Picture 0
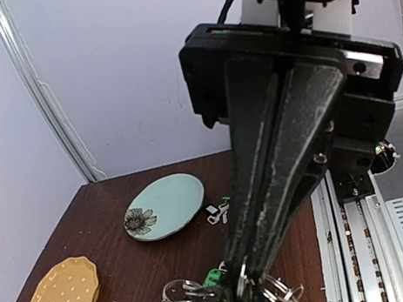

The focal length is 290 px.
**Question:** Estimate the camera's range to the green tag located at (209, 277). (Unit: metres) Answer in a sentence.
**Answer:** The green tag located at (209, 277) appears at a camera distance of 0.45 meters.

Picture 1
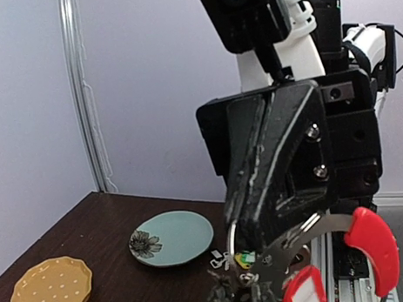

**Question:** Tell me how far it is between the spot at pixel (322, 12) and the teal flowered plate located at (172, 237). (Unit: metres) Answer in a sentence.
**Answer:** The straight-line distance between the spot at pixel (322, 12) and the teal flowered plate located at (172, 237) is 0.59 meters.

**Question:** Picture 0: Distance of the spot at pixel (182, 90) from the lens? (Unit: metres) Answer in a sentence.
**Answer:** The spot at pixel (182, 90) lies at roughly 0.74 meters from the camera.

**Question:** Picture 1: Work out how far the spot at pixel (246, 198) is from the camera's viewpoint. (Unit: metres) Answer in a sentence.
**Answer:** Along the camera's viewing axis, the spot at pixel (246, 198) is 0.10 meters out.

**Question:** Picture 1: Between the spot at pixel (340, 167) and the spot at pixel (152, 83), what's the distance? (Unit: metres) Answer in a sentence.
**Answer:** The distance separating the spot at pixel (340, 167) and the spot at pixel (152, 83) is roughly 0.71 meters.

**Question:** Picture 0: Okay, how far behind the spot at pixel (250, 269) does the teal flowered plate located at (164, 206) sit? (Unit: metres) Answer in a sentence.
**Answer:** Along the optical axis, the teal flowered plate located at (164, 206) is offset behind the spot at pixel (250, 269) by 0.56 meters.

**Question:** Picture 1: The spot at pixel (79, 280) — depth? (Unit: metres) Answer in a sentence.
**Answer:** The range from the camera to the spot at pixel (79, 280) is 0.55 meters.

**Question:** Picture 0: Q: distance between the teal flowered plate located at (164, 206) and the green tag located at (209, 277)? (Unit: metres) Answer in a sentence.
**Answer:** The segment joining the teal flowered plate located at (164, 206) and the green tag located at (209, 277) has a length of 0.23 meters.

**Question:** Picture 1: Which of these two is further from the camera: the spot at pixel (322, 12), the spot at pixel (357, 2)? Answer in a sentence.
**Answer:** Of the spot at pixel (322, 12) and the spot at pixel (357, 2), the more distant from the viewpoint is the spot at pixel (357, 2).

